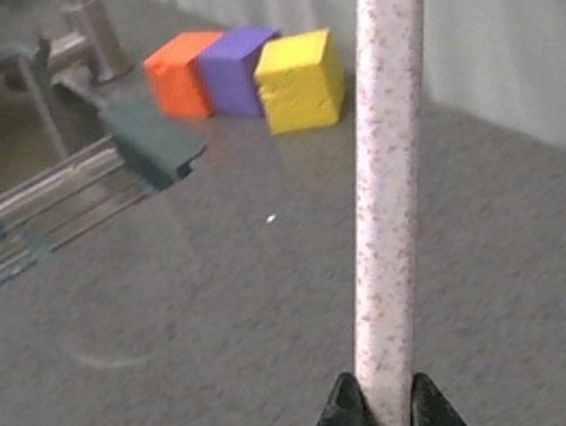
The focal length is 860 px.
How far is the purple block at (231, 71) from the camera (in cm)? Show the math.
Physical span ≈ 8.1 cm
Opposite edges: (224, 114), (240, 29)
Span in pixels = √((240 − 224)² + (114 − 29)²) = 86 px
Depth = focal length × physical span / span in pixels = 860 × 8.1 / 86 = 81.0 cm
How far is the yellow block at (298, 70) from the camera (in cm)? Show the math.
Physical span ≈ 8.5 cm
Opposite edges: (291, 35), (309, 127)
Span in pixels = √((309 − 291)² + (127 − 35)²) = 94 px
Depth = focal length × physical span / span in pixels = 860 × 8.5 / 94 = 77.8 cm
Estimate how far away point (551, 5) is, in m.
0.561
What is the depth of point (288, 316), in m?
0.556
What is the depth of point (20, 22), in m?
1.253
